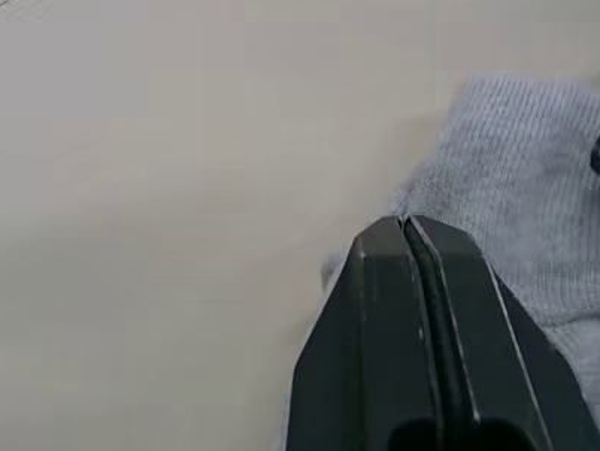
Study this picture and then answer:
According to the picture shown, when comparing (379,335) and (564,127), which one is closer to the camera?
(379,335)

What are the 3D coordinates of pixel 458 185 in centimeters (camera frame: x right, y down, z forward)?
(2.9, -0.7, 10.8)

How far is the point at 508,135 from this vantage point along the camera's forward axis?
0.368ft

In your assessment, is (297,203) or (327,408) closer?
(327,408)

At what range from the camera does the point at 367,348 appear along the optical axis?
0.203 feet

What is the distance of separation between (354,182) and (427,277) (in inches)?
2.00

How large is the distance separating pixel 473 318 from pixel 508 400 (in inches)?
0.40

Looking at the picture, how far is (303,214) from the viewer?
11.9 cm

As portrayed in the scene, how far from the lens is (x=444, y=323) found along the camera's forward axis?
0.066 m

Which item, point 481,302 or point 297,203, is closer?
point 481,302

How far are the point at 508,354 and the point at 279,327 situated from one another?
51 mm

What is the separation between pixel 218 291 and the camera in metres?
0.113

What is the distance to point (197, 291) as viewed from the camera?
11.3cm

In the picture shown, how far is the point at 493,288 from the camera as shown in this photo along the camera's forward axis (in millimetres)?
69

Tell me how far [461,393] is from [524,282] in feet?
0.147

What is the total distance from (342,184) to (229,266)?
2.8cm

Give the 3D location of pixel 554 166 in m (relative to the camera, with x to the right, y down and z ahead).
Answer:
(0.049, -0.011, 0.110)

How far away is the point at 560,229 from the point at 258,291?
56mm

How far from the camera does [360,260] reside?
7.3 cm

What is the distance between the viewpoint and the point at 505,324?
0.065 metres

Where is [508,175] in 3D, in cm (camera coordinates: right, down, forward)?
(3.9, -0.9, 10.8)
